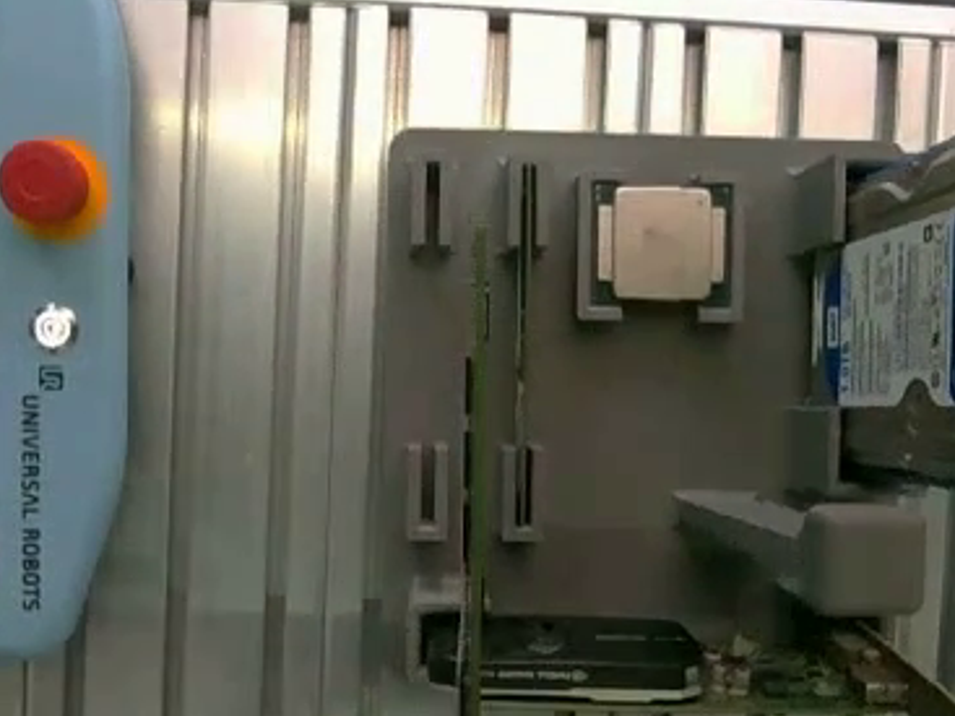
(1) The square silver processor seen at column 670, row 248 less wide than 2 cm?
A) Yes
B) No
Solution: B
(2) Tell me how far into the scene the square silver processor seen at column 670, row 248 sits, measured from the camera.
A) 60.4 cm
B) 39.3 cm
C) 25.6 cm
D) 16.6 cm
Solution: B
